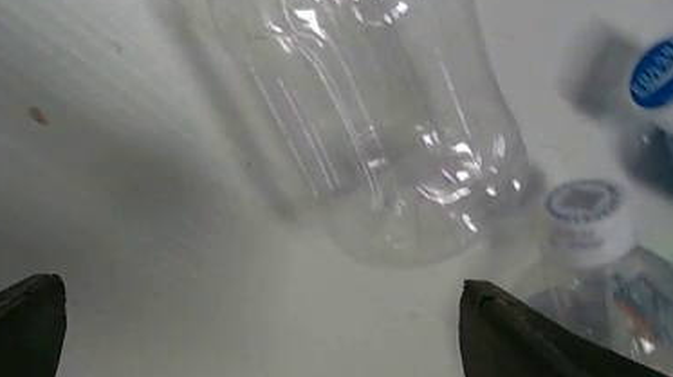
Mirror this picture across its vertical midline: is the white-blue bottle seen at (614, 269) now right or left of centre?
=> Left.
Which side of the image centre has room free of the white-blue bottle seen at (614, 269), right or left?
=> Left.
